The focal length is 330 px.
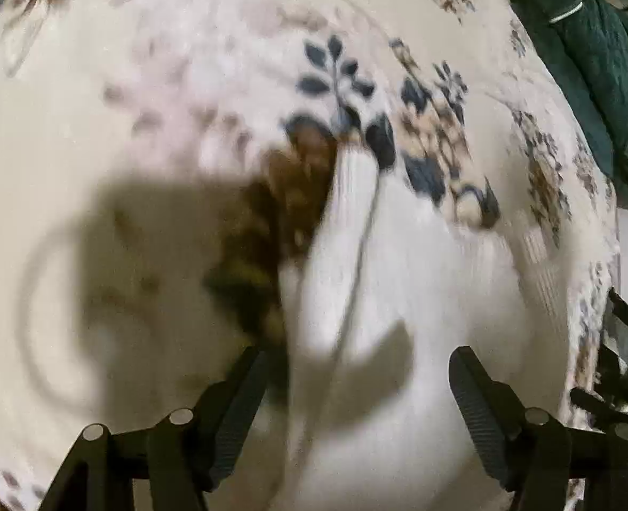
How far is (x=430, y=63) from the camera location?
0.28 metres

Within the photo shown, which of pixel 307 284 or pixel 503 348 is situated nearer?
pixel 307 284

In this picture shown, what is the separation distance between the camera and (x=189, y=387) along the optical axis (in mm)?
153

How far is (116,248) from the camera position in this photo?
0.14m

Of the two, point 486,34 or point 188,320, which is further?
point 486,34

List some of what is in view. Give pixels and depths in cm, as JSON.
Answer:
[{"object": "dark green cloth", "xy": [611, 78], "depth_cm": 45.8}, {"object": "floral blanket", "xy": [168, 62], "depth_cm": 15.3}, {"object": "white knit garment", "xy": [408, 329], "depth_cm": 21.4}]

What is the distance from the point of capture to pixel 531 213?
0.35m

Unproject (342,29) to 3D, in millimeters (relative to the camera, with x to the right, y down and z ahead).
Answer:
(17, -187, 224)

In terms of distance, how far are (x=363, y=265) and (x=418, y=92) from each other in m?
0.18

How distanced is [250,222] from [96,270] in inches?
3.46

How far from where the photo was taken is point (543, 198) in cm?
38.7

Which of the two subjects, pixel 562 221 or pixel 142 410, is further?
pixel 562 221

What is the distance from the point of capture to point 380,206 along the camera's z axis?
0.709 ft

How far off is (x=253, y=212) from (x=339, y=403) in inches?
4.78

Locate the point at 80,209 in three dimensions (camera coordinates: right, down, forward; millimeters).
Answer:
(-117, -23, 132)

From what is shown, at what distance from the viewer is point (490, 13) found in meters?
0.39

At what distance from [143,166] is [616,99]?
3.131ft

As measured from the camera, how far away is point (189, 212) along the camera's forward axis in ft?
0.53
